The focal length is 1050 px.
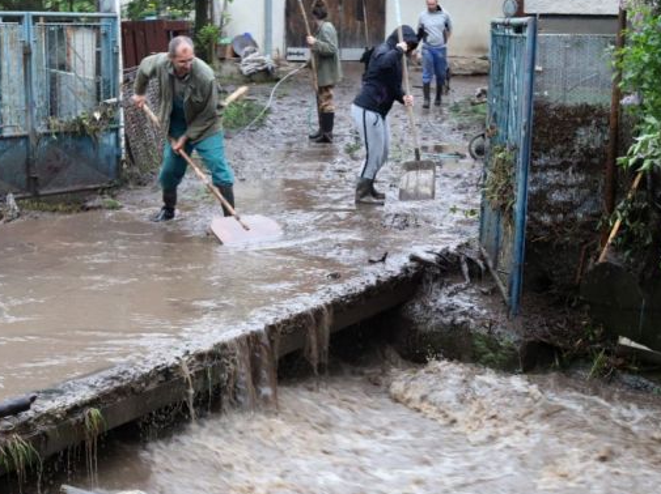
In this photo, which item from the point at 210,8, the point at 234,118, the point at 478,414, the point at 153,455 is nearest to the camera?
the point at 153,455

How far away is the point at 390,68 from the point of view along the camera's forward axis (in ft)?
30.2

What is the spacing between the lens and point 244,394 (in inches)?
233

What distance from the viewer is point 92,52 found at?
391 inches

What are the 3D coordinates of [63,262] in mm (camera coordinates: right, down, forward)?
(-1943, 109, 7657)

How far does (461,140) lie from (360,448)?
316 inches

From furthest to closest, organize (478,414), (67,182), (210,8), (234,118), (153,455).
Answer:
(210,8) > (234,118) > (67,182) > (478,414) > (153,455)

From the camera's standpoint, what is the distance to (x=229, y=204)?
8.79m

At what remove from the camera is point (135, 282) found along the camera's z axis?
23.1ft

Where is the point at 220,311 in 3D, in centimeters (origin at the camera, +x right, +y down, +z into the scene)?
(-66, 39, 631)

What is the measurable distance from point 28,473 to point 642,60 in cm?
381

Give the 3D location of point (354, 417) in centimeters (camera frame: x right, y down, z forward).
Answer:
(14, 102, 630)

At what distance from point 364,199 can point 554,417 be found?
374cm

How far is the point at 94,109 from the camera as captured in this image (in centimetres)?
1002

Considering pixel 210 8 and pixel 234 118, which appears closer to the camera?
pixel 234 118

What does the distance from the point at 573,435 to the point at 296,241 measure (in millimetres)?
2961

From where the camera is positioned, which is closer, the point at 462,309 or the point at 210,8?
the point at 462,309

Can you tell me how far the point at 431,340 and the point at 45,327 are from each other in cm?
256

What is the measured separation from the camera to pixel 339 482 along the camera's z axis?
5354 mm

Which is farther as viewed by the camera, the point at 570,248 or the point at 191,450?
the point at 570,248

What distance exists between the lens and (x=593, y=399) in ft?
21.4

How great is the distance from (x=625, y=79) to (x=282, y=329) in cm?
244

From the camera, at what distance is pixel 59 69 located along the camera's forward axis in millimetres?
9658
